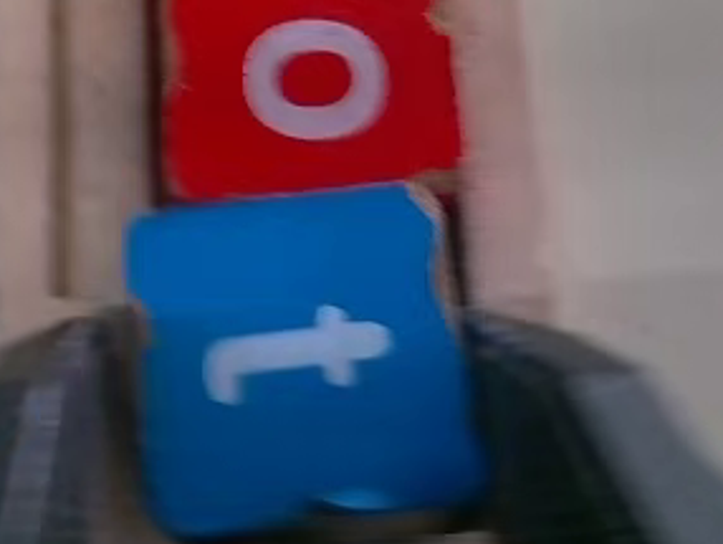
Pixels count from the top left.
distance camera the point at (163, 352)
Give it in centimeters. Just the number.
9.1

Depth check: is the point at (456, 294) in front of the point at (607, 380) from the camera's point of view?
no

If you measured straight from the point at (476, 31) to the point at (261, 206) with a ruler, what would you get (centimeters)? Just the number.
3.2

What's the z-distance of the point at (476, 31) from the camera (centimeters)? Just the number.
11.1

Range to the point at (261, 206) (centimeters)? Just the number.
9.8

